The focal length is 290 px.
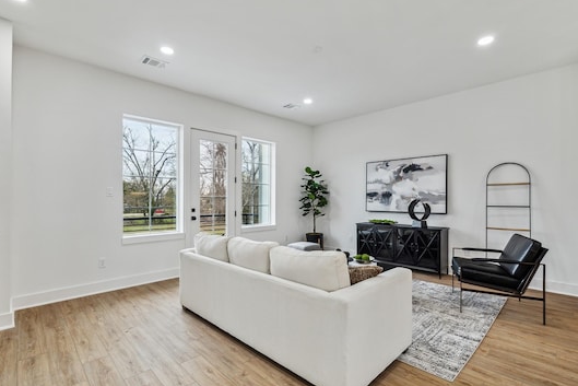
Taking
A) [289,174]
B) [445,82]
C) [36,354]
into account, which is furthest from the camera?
[289,174]

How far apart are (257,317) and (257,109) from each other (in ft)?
13.5

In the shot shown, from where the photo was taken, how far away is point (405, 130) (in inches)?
200

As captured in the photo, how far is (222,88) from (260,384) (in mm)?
3821

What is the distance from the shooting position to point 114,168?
12.5ft

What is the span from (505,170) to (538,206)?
1.98ft

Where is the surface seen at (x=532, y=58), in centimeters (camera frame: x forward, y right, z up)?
(346, 283, 155)

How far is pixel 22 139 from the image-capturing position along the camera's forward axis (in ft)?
10.5

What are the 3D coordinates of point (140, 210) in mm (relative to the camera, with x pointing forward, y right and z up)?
(4110, -2080, -252)

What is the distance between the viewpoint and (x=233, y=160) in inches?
203

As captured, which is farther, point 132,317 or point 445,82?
point 445,82

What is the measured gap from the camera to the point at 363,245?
5.08 m

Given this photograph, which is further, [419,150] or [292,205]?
[292,205]

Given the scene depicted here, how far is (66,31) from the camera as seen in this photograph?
2.93 m

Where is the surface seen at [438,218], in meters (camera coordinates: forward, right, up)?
(4.67, 2.38, -0.41)

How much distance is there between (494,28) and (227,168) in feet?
12.9

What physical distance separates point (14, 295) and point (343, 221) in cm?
499

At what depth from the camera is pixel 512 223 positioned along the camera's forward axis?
4.00 m

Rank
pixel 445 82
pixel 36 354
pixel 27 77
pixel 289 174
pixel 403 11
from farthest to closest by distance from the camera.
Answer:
pixel 289 174 > pixel 445 82 > pixel 27 77 > pixel 403 11 > pixel 36 354

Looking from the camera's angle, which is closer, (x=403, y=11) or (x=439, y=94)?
(x=403, y=11)

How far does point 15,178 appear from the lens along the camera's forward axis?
3135 mm

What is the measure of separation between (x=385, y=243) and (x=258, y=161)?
2.78 meters

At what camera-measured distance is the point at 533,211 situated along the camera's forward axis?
3.85 metres
